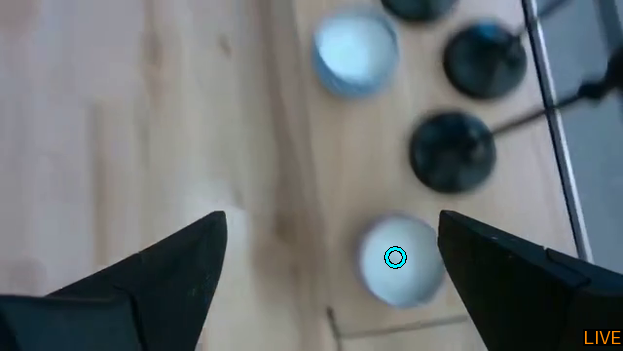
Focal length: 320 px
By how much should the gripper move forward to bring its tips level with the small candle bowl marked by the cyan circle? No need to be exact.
About 10 cm, forward only.
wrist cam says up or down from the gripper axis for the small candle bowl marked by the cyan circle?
Nudge it down.
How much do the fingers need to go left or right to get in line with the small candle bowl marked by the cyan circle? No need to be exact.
5 cm to the right, approximately.
